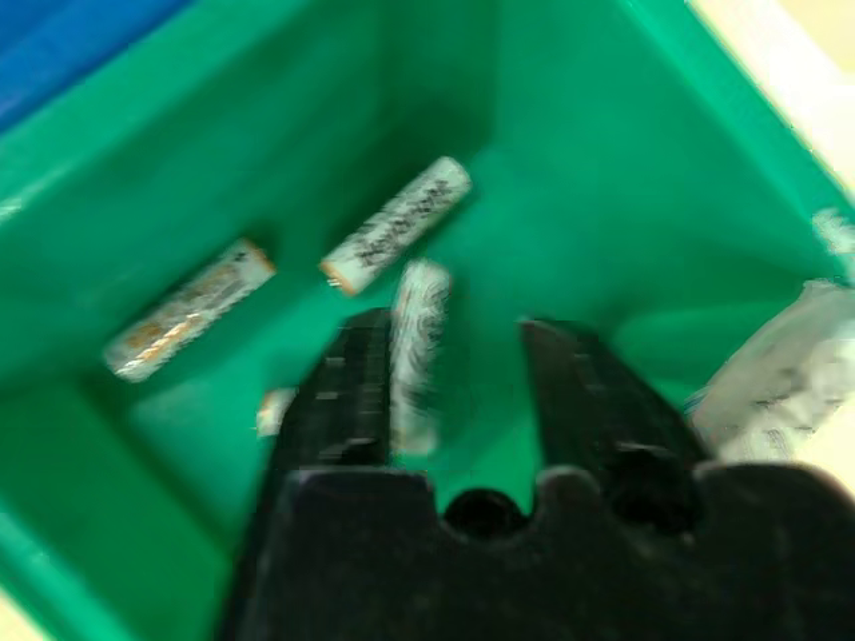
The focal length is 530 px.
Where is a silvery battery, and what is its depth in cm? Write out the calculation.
Pixel: (369, 250)
Edges: (333, 283), (463, 167)
Size in pixels = √((463 − 333)² + (283 − 167)²) = 174 px
Physical size ≈ 5.0 cm
Distance from the camera = focal length × physical size ÷ size in pixels = 530 × 5.0 ÷ 174 = 15.2 cm
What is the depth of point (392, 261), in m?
0.151
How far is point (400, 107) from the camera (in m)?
0.146
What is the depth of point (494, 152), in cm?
16.1
